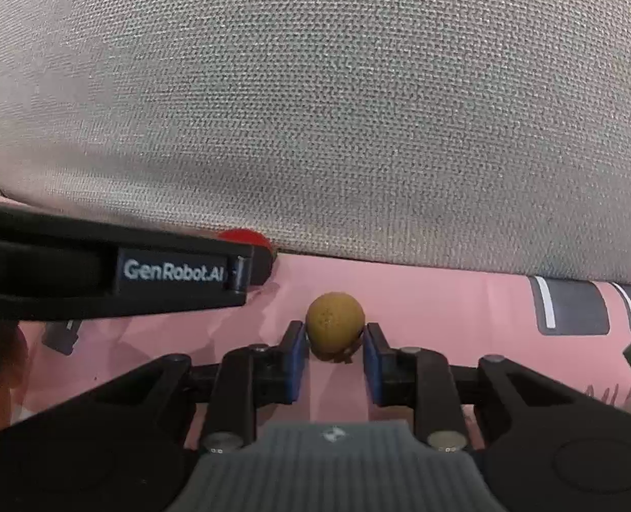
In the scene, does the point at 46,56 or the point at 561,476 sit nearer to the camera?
the point at 561,476

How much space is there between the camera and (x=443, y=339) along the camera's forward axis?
16.3 cm

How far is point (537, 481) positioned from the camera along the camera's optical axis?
44 millimetres

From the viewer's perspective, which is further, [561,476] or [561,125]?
[561,125]

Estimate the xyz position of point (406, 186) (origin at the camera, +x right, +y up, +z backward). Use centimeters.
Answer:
(4.1, 3.2, -17.0)

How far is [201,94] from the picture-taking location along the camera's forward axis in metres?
0.163

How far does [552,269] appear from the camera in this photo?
17.8 centimetres

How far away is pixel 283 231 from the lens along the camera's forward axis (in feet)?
0.654

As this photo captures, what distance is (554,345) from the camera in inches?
5.92

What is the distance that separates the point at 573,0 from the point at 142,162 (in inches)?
8.91

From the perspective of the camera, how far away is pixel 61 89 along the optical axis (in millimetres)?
174

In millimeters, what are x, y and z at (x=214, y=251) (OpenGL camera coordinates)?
(-34, 1, -126)

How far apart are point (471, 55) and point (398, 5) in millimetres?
36

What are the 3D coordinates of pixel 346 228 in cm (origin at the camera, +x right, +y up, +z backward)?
(1.5, 1.3, -19.1)

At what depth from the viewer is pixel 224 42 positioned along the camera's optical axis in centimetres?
14.7

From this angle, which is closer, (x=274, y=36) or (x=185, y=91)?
(x=274, y=36)

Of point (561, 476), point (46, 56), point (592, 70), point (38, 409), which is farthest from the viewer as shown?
point (46, 56)

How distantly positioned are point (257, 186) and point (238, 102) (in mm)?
43

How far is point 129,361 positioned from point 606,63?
0.257 m

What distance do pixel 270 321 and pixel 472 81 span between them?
5.51 inches

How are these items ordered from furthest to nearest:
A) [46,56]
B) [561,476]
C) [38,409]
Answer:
[46,56] → [38,409] → [561,476]

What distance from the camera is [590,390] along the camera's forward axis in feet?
0.433

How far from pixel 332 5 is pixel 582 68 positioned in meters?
0.110
